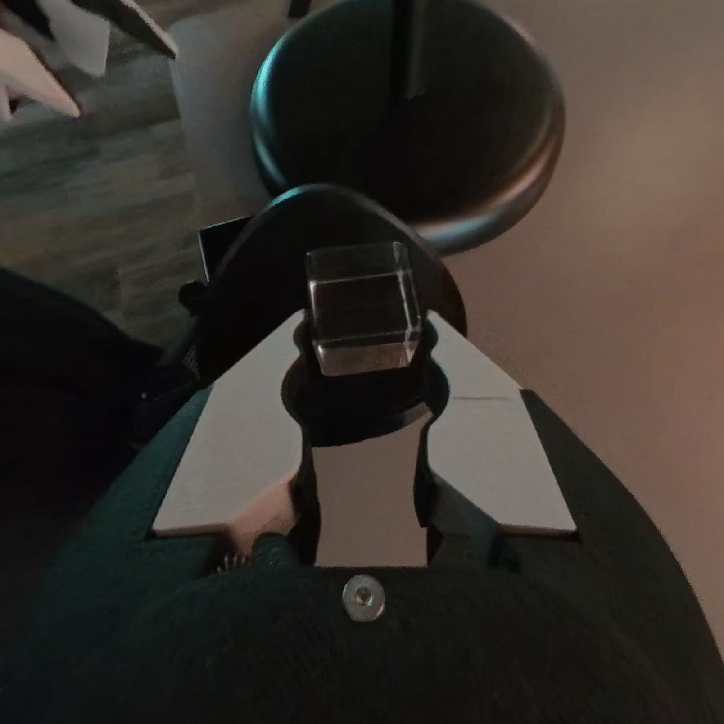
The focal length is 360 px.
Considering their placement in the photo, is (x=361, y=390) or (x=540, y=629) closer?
(x=540, y=629)

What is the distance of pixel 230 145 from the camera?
0.955 feet

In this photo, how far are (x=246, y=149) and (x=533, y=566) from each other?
33.2 centimetres

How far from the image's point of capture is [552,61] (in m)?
0.30

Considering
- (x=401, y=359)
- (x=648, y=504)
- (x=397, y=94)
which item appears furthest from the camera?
(x=397, y=94)

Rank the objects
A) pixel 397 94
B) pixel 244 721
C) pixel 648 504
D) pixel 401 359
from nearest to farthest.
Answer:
pixel 244 721 → pixel 401 359 → pixel 648 504 → pixel 397 94

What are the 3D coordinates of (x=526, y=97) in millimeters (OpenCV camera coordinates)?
(120, -193, 254)

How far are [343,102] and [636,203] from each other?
0.23 m

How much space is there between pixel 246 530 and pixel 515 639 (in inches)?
1.75

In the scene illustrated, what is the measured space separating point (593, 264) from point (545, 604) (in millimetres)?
270

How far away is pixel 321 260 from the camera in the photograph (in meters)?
0.13

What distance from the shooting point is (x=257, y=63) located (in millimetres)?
311

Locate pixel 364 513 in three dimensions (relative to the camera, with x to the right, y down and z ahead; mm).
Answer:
(2, 91, 224)

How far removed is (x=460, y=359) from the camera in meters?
0.10

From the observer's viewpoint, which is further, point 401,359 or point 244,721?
point 401,359

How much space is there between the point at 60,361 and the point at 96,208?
4.158 ft

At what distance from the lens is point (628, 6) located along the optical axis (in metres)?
0.31

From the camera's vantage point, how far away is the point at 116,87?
1389 millimetres

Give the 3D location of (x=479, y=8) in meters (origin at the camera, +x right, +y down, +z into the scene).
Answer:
(0.095, -0.284, 0.277)

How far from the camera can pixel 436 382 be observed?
10.1 cm

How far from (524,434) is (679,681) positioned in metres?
0.04

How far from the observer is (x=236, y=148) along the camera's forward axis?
29.0cm

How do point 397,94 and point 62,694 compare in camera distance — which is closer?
point 62,694
